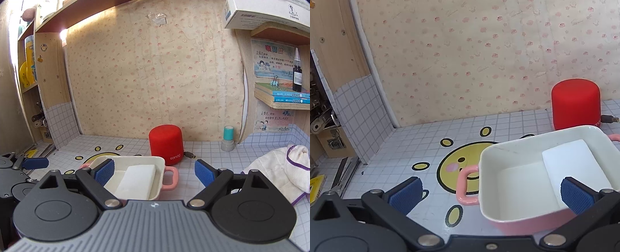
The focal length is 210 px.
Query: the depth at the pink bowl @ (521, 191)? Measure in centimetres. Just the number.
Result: 23.4
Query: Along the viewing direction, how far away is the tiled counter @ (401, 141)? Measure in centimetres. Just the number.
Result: 44.0
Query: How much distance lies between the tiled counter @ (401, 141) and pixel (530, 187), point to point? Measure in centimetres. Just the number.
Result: 29.7
